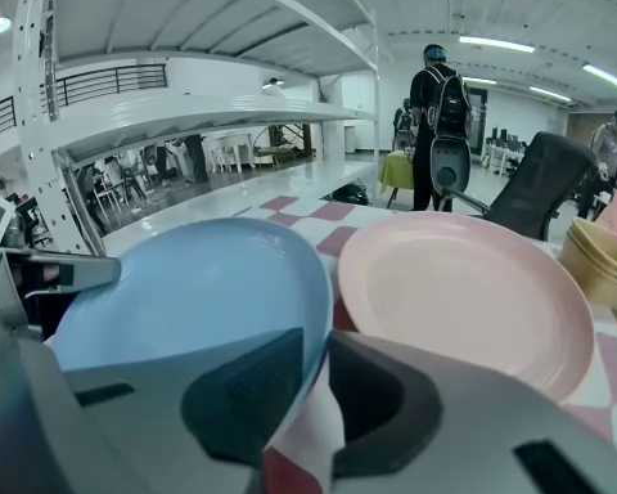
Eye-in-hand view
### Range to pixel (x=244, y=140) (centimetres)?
approx. 336.0 cm

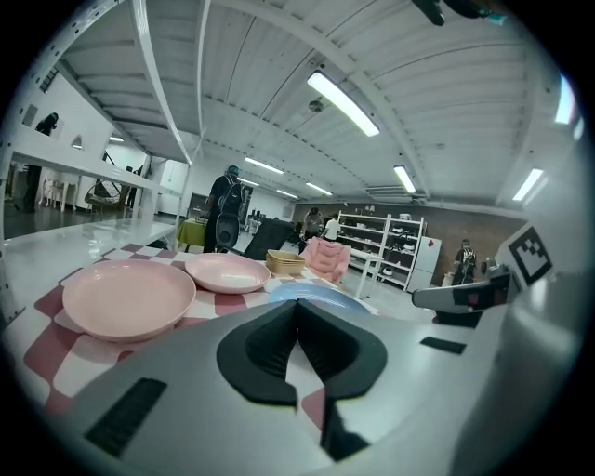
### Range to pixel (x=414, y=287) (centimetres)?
approx. 276.3 cm

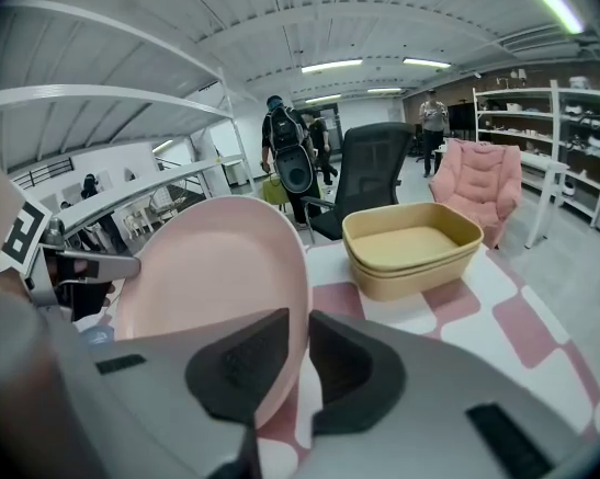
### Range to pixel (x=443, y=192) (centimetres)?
approx. 92.8 cm

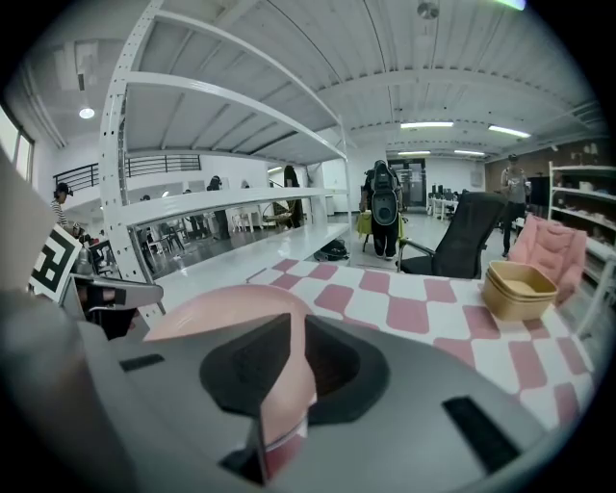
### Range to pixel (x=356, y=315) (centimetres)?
approx. 22.4 cm

